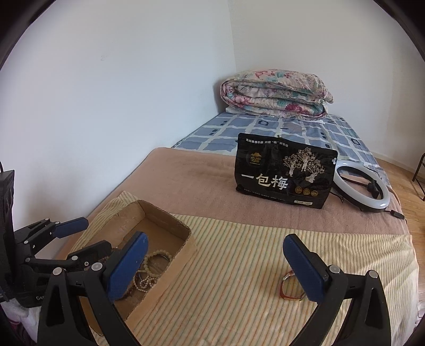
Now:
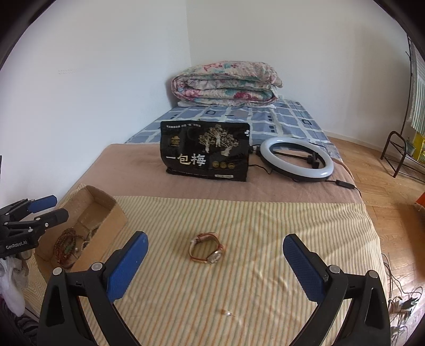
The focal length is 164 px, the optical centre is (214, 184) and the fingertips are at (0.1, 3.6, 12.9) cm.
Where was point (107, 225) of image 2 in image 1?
[179, 259]
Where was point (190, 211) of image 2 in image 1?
[274, 243]
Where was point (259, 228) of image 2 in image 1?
[340, 261]
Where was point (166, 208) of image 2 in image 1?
[246, 237]
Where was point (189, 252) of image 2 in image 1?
[281, 290]
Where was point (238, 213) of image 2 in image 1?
[321, 245]
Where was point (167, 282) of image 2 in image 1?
[255, 322]
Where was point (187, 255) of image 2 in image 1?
[276, 292]
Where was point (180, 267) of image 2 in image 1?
[269, 306]
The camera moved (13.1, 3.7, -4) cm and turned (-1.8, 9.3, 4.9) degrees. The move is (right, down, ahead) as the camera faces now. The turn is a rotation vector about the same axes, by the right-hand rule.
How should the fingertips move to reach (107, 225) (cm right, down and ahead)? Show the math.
In image 1: (179, 259)
Lens distortion: too large to triangulate
Depth by eye ~ 27.4 cm
Right of the camera ~ -21.6 cm
Down from the camera ~ 8.3 cm
From the fingertips = (right, down, depth) - fingertips = (-21.6, 8.3, 27.4) - (0.1, 3.6, 12.9) = (-21.7, 4.7, 14.5) cm
Between the fingers? no
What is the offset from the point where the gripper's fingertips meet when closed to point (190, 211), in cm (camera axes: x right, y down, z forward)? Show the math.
In image 1: (274, 243)
Lens distortion: too large to triangulate
Depth by eye ~ 35.1 cm
Right of the camera = (x - centre x) * depth / focal length = (190 - 214) * 35.1 / 164 = -5.1 cm
Down from the camera = (y - centre y) * depth / focal length = (211 - 184) * 35.1 / 164 = 5.8 cm
From the fingertips = (right, down, depth) - fingertips = (-5.1, 5.8, 35.1) - (0.1, 3.6, 12.9) = (-5.2, 2.2, 22.2) cm
Between the fingers? no
